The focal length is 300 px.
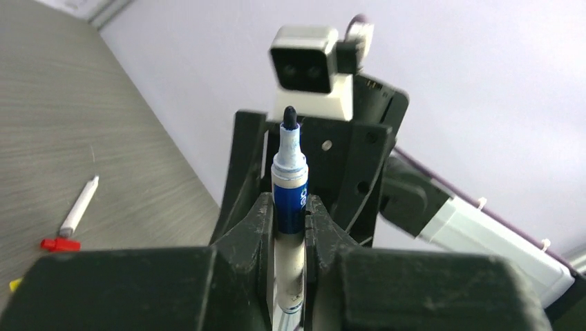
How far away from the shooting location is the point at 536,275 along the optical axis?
310 millimetres

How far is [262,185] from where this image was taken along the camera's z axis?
0.213 meters

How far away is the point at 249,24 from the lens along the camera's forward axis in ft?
2.093

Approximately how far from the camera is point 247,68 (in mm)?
651

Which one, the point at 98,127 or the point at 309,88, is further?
the point at 98,127

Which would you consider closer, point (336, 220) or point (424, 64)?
point (336, 220)

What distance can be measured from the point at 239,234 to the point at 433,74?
0.635 m

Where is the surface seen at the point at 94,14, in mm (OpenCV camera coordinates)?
(-437, -337, 650)

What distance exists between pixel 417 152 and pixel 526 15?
32.7 cm

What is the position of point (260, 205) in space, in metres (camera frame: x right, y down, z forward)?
(-0.013, 0.016, 0.125)

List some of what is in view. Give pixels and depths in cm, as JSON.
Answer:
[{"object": "blue pen", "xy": [289, 186], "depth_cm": 11.4}, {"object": "red cap", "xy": [59, 243], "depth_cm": 30.1}]

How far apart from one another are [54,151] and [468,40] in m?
0.726

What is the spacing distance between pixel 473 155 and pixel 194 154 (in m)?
0.606

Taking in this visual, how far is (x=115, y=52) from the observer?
0.660 meters

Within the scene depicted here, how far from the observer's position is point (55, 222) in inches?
12.67

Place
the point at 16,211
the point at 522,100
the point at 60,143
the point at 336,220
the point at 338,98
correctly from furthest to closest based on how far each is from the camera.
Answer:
the point at 522,100
the point at 60,143
the point at 16,211
the point at 338,98
the point at 336,220

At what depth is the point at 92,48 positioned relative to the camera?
1.928 feet

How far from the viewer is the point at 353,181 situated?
180 mm
